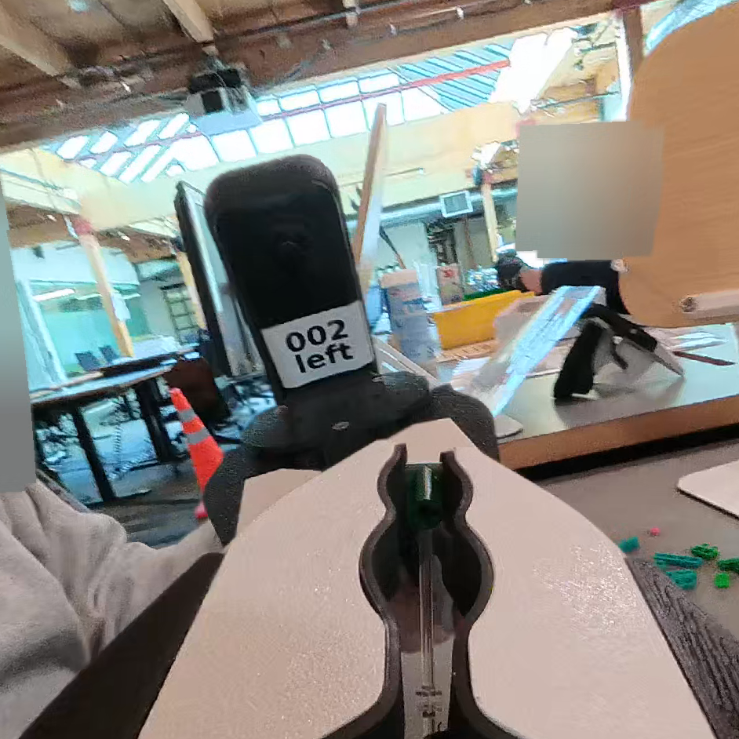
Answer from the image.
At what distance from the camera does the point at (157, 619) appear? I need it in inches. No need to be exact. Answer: approx. 3 inches
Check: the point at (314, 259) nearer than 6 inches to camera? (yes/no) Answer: no
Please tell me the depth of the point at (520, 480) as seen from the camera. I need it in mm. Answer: approx. 109 millimetres
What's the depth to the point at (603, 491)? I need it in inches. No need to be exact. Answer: approx. 23 inches
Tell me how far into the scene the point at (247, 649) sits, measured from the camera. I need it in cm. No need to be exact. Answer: approx. 8 centimetres
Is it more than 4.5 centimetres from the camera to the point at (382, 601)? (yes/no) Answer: yes
